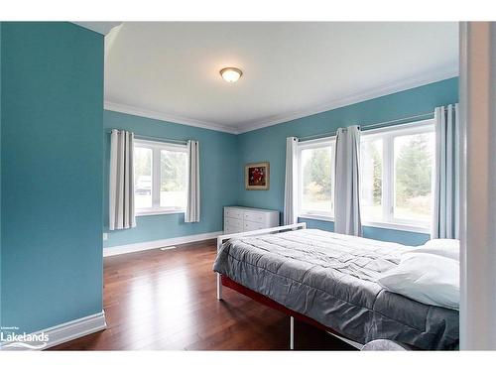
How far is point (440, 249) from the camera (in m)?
1.621
